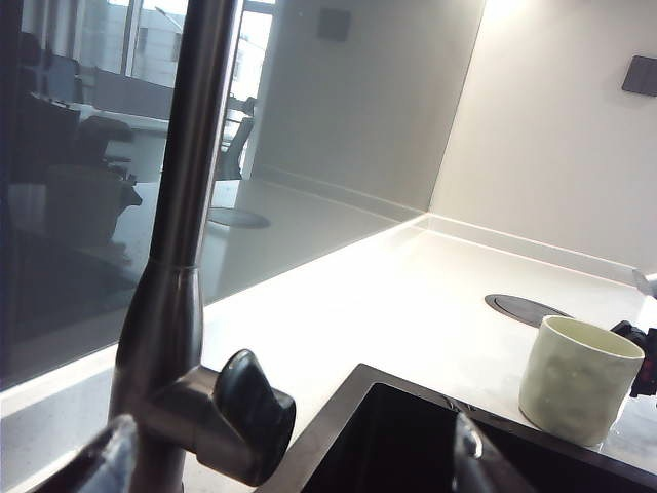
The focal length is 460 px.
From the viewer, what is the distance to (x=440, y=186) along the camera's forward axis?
1.349m

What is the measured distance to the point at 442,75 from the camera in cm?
103.2

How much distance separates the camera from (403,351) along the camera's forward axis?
525mm

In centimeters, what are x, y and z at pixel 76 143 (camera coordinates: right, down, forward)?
(-14.2, -5.7, 25.6)

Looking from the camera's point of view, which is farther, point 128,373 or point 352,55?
point 352,55

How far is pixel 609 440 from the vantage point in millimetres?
436

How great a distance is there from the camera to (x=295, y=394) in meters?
0.391

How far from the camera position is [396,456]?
441 millimetres

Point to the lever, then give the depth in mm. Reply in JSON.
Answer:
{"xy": [252, 412], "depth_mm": 179}

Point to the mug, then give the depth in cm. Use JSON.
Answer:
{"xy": [575, 379], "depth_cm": 41.6}

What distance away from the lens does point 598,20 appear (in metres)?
1.140

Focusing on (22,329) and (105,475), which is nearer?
(105,475)

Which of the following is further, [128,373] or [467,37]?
[467,37]

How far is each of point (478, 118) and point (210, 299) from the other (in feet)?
3.508

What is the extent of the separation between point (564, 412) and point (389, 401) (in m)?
0.157

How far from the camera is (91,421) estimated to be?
29.9 centimetres

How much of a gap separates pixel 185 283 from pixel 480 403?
334mm

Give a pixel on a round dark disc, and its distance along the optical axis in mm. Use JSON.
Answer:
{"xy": [524, 309], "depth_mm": 790}

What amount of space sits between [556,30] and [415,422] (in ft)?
3.720

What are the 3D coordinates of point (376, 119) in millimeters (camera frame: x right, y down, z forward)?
(60, -198, 720)
